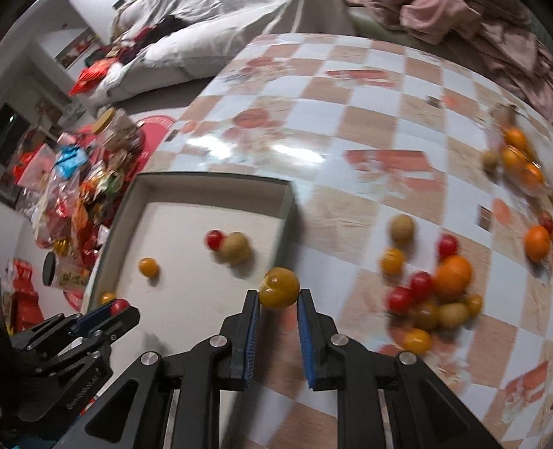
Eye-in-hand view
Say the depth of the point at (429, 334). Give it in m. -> 0.14 meters
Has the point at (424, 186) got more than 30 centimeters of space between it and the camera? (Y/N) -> N
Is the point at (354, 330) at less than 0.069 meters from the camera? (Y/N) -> N
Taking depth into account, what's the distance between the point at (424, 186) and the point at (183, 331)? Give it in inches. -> 11 inches
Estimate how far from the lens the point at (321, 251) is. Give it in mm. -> 194 millimeters
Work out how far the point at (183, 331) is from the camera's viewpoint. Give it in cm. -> 19 centimeters
